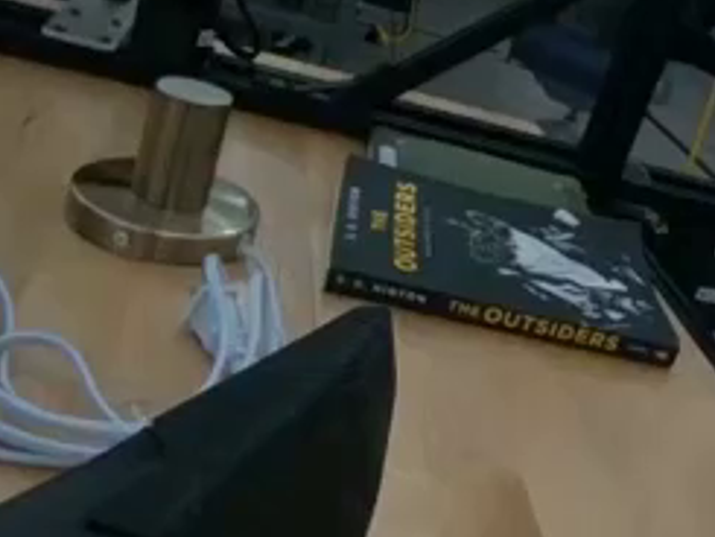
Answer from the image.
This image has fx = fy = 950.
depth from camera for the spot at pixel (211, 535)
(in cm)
The spot at pixel (211, 535) appears at a camera distance of 7.0cm.
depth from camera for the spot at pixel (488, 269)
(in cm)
The spot at pixel (488, 269) appears at a camera distance of 56.7cm.
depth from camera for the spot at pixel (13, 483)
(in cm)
The spot at pixel (13, 483) appears at a camera distance of 35.1cm.
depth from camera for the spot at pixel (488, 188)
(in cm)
The spot at pixel (488, 188) appears at a camera distance of 70.9cm.
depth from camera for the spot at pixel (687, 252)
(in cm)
The spot at pixel (687, 252) appears at a camera distance of 85.3cm.
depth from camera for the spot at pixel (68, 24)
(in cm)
The spot at pixel (68, 24) appears at a camera distance of 73.6cm.
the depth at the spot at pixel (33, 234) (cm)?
The distance between the camera and the spot at pixel (33, 234) comes out to 49.8cm.
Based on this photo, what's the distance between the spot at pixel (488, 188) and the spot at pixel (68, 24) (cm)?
The distance separating the spot at pixel (488, 188) and the spot at pixel (68, 24) is roughly 32.6cm.
